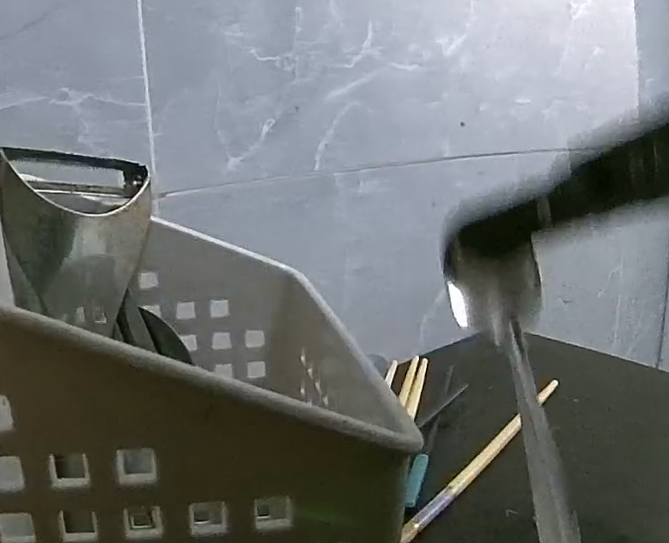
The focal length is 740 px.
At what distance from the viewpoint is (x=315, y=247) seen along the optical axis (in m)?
0.451

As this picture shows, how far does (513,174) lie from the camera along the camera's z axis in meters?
0.599

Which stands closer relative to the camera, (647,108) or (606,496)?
(606,496)

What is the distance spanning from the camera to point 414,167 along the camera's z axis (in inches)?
19.96

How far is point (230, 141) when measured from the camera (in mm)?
395

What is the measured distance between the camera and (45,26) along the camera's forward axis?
0.309 metres

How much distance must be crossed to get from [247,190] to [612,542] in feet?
0.863

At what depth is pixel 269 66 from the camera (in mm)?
405

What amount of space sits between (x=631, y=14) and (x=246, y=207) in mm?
569

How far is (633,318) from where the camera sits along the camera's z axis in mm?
845

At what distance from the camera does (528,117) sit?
60.4cm

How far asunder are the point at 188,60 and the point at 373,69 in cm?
14.1

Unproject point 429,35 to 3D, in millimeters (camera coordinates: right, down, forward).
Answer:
(71, -166, 500)

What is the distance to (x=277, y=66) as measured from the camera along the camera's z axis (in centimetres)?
41.0

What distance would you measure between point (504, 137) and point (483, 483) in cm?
31.4

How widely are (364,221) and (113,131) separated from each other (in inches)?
7.40

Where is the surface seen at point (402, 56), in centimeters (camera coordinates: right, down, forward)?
(4.9, -14.4, 48.4)

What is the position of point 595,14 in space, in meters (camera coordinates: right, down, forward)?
(0.268, -0.258, 0.675)
